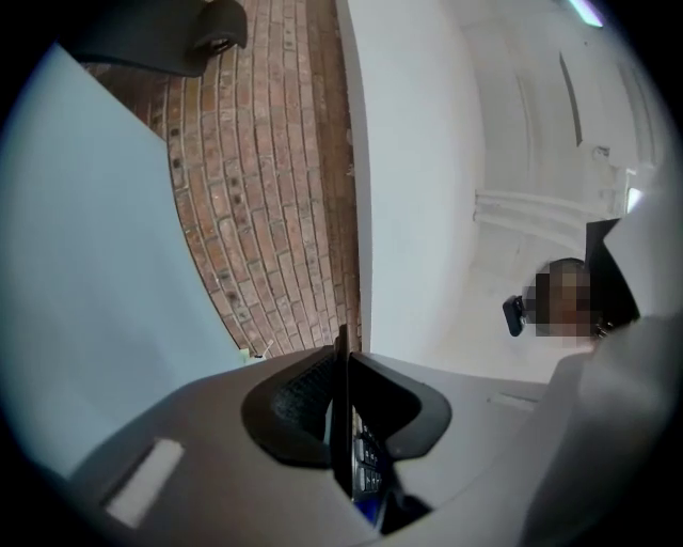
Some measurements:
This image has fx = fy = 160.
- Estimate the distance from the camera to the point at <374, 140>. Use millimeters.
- About 506 mm.
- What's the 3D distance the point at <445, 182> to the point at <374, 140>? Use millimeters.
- About 629 mm.
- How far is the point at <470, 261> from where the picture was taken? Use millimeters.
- About 1541 mm.
